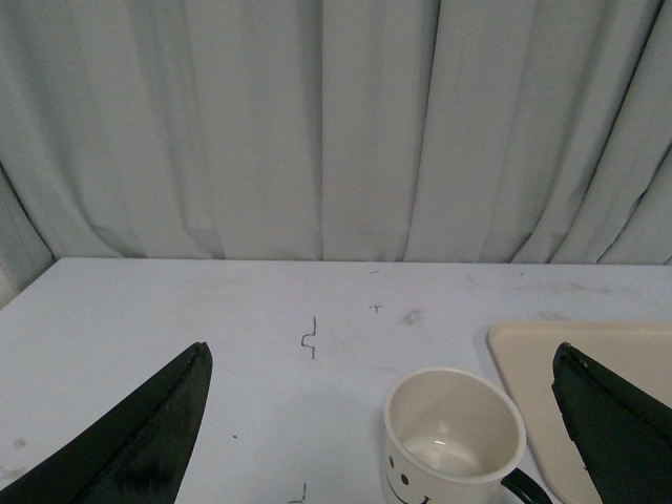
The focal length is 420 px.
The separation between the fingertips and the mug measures 31 cm.
